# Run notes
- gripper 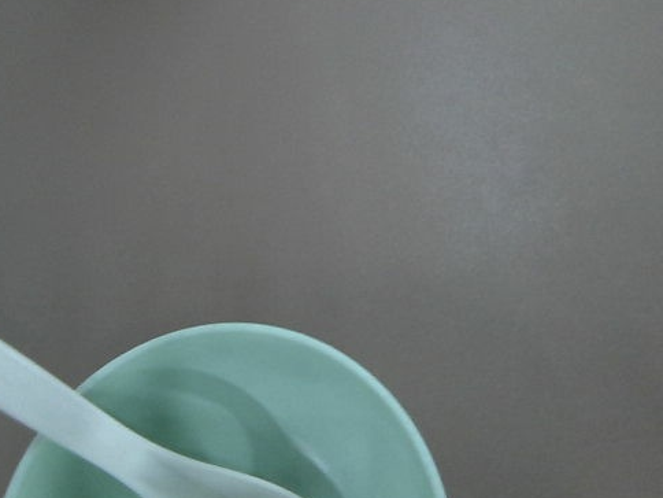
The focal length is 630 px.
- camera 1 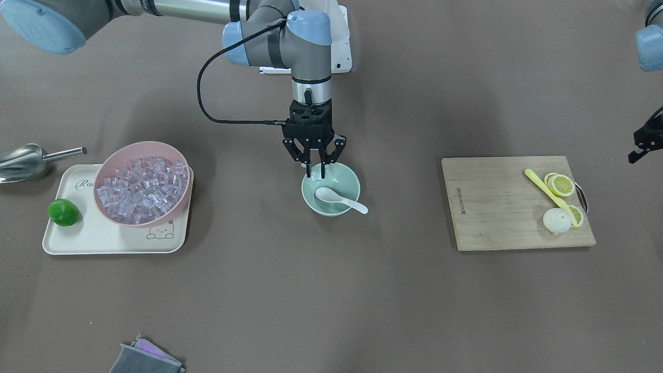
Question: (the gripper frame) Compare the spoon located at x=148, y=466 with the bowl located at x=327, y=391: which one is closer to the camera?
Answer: the spoon

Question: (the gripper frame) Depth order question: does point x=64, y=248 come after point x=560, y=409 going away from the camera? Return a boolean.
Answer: true

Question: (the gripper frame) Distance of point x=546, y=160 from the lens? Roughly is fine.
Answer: 29 centimeters

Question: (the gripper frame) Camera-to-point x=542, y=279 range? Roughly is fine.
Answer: 26 centimeters

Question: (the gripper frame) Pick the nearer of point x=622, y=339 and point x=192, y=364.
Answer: point x=192, y=364

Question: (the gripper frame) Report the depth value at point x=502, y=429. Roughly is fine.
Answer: 24 centimeters

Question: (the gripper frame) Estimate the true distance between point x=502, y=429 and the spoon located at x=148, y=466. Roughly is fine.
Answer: 13 centimeters

